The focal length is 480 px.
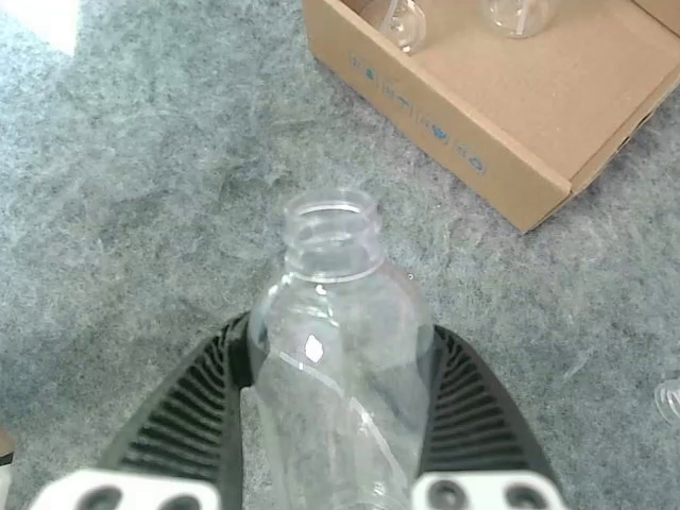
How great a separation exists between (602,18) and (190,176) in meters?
0.263

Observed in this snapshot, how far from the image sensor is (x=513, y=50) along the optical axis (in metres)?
0.285

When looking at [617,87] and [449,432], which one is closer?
[449,432]

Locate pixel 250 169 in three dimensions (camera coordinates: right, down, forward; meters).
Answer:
(-0.056, -0.048, 0.266)

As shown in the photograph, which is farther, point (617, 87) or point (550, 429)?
point (617, 87)

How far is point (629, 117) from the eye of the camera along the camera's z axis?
0.879 ft

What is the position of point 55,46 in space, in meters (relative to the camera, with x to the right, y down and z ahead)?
(-0.182, -0.129, 0.295)

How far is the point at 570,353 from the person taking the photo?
233 mm

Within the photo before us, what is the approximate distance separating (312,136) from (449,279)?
11.1 centimetres

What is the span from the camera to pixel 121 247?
25.4 centimetres

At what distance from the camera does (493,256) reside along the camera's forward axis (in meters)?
0.249

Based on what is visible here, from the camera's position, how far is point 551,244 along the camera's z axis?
0.820 ft

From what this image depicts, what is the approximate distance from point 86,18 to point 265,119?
13.9 cm

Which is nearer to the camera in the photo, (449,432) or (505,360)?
(449,432)

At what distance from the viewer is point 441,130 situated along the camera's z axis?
0.233 m

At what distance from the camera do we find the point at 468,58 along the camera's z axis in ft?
0.932
